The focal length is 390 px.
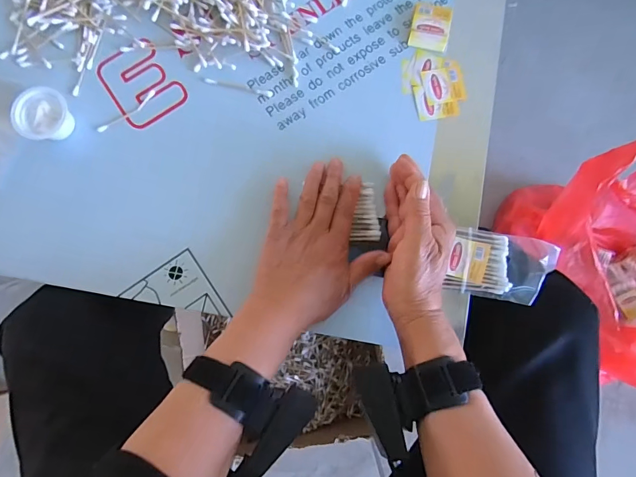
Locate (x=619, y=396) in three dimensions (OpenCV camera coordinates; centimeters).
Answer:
(63.0, 33.1, 81.3)

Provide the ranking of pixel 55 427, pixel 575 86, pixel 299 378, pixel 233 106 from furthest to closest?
pixel 575 86
pixel 299 378
pixel 233 106
pixel 55 427

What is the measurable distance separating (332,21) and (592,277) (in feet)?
1.820

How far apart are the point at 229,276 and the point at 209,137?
151 mm

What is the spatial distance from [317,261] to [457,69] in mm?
261

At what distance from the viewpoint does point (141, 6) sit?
0.419 metres

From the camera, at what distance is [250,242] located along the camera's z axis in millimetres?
408

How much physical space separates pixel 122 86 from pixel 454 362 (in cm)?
42.6

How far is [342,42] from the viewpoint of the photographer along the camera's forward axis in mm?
432

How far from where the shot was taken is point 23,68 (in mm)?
428

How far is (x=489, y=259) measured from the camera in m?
0.380

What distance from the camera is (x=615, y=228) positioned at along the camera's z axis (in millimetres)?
745

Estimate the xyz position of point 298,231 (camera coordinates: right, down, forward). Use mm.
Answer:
(-18, -7, 376)

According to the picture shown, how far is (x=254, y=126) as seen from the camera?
419 millimetres

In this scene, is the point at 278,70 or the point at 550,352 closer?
the point at 550,352

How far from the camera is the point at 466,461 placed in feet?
0.859

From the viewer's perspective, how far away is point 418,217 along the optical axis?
325 mm

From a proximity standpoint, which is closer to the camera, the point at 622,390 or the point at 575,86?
the point at 622,390

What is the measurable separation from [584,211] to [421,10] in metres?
0.426

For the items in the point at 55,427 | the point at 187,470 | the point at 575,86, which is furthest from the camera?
the point at 575,86

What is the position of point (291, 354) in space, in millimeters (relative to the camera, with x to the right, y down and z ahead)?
(-49, 218, 739)

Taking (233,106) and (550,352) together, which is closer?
(550,352)

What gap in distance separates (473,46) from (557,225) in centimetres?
39.2
